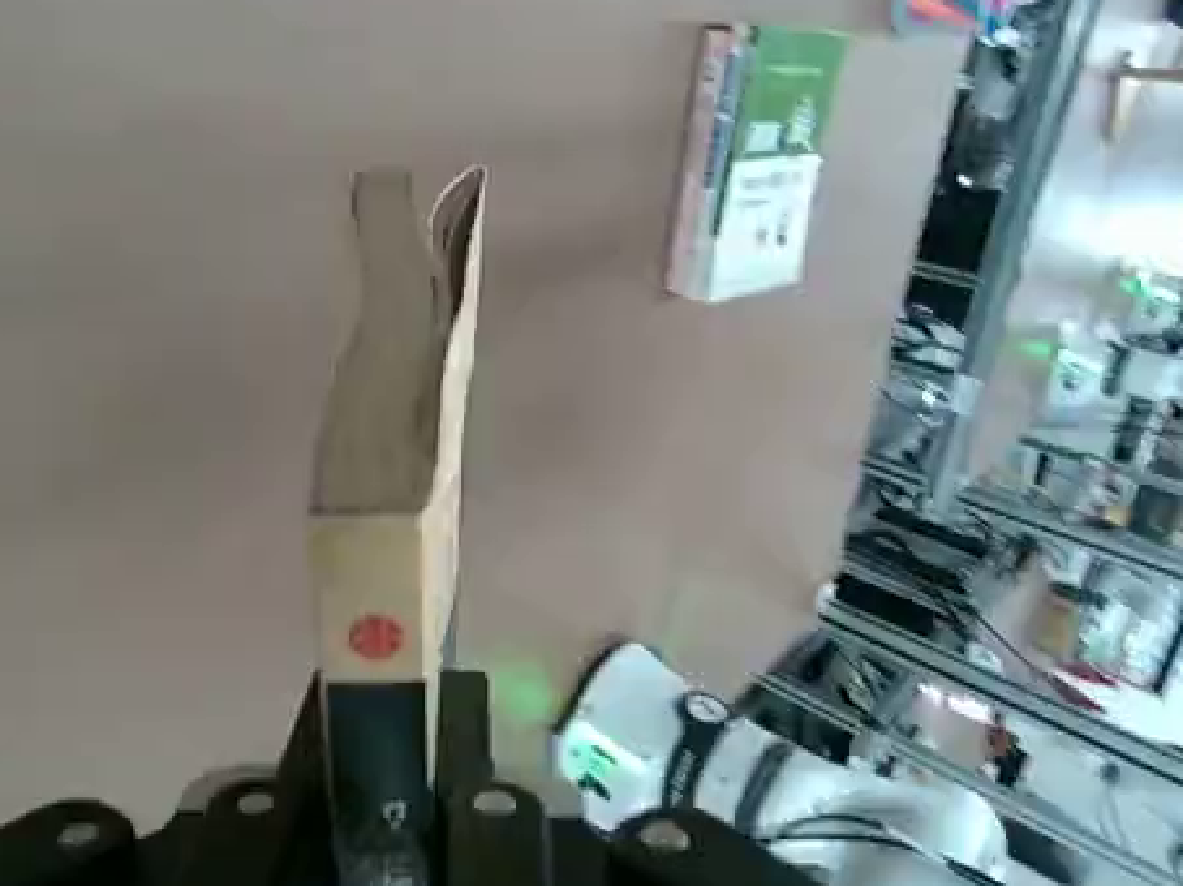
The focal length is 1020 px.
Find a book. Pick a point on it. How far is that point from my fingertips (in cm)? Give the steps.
Where the fingertips would meet: at (404, 723), depth ≈ 15.6 cm
Book: at (762, 92), depth ≈ 86.1 cm
Ahead = object depth − fingertip depth = 86.1 − 15.6 = 70.5 cm
Right of the fingertips ≈ 26.8 cm
Down from the fingertips ≈ -30.9 cm
Distance = √(ahead² + right² + down²) = √(70.5² + 26.8² + (-30.9)²) = 81.5 cm
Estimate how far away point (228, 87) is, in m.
0.522
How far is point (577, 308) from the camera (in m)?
0.830
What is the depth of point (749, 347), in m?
1.104
